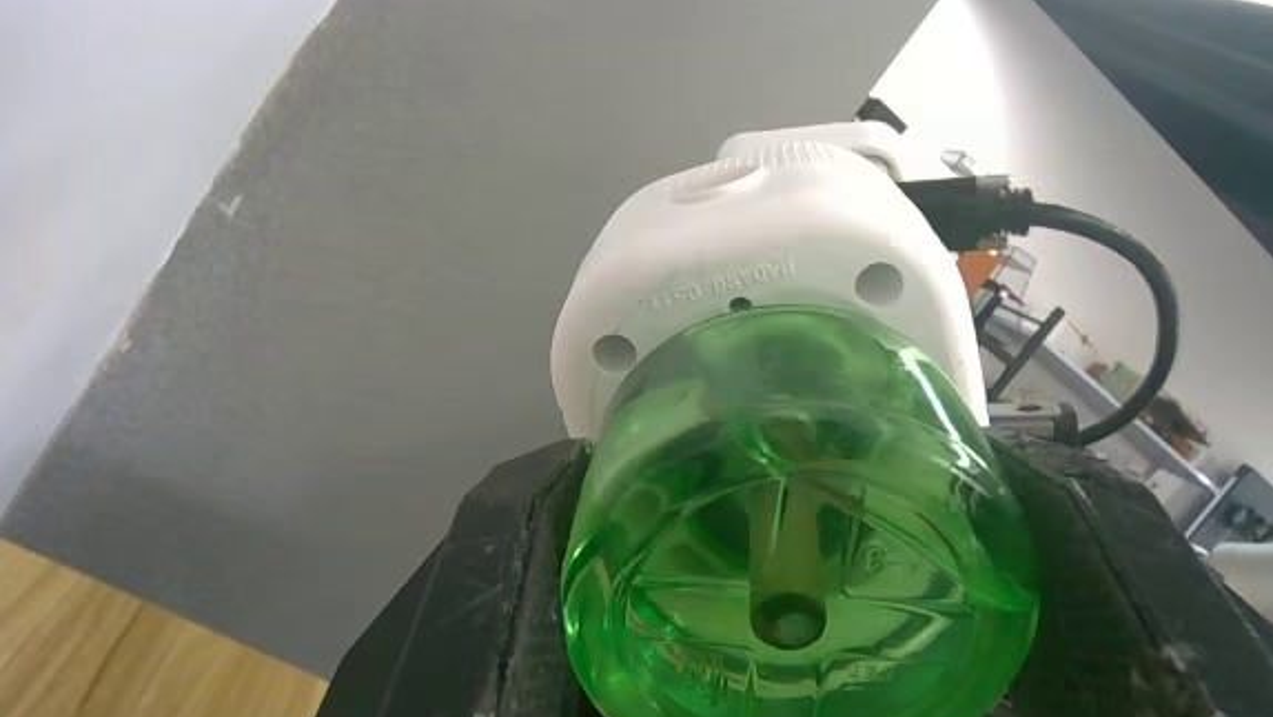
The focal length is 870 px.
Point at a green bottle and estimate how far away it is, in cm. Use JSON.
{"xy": [801, 598], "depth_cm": 8.0}
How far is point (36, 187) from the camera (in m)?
0.349
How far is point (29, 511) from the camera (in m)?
0.629
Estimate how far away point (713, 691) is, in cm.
8.6
